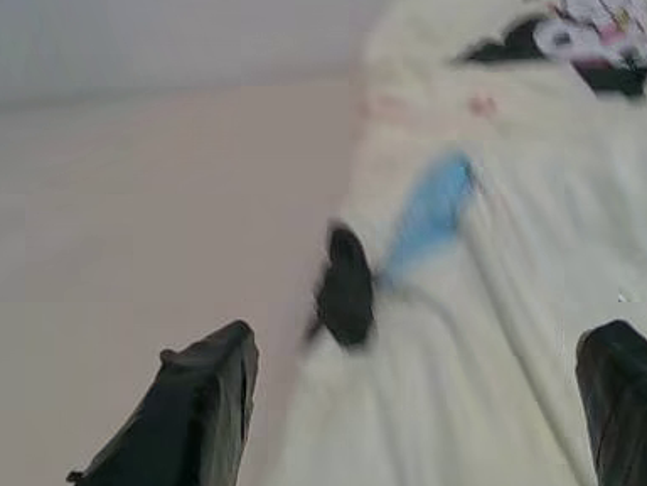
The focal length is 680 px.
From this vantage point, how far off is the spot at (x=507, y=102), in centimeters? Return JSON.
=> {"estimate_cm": 59.0}
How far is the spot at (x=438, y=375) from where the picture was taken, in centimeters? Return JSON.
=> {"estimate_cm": 27.5}
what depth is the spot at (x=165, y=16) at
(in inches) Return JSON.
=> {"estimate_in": 36.6}
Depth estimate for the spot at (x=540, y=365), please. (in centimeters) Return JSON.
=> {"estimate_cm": 25.3}
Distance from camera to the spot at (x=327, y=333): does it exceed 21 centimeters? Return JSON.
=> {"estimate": true}
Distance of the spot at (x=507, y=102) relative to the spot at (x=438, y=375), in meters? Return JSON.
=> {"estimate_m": 0.376}
